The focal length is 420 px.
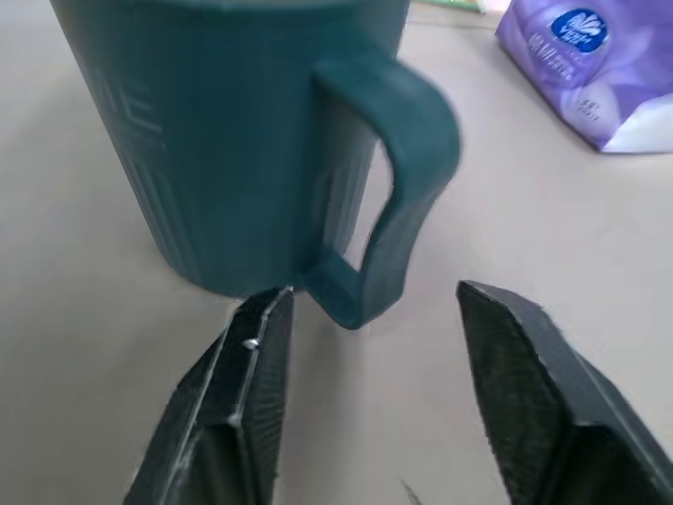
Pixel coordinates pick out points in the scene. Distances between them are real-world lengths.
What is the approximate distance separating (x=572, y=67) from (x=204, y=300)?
21.2 centimetres

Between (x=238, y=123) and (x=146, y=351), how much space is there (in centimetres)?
7.1

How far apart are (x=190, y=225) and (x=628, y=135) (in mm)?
216

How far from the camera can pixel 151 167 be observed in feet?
0.309

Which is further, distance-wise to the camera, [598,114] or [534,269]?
[598,114]

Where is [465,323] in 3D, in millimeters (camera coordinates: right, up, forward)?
(34, -18, 104)

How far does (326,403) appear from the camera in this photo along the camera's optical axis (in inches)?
4.32

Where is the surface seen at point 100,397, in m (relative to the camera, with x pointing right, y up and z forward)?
(-0.059, -0.037, 0.104)

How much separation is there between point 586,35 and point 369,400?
0.682 ft

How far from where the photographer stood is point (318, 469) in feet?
0.329

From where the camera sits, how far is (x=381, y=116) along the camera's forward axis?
71 mm

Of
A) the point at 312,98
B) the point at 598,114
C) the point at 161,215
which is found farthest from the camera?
the point at 598,114

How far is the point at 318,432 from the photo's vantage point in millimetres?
105

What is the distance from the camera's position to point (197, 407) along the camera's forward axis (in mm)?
61

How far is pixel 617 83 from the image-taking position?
0.198 meters

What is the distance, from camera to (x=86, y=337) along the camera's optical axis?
11.5 centimetres

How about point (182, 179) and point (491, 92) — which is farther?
point (491, 92)

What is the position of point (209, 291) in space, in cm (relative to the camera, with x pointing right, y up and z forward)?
(-3.7, -1.2, 12.8)

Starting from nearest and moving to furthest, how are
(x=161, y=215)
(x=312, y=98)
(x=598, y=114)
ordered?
(x=312, y=98) → (x=161, y=215) → (x=598, y=114)

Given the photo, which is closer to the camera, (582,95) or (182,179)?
(182,179)

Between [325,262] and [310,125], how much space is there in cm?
5.3

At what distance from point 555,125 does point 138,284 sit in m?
0.211

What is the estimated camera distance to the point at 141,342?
0.116 meters
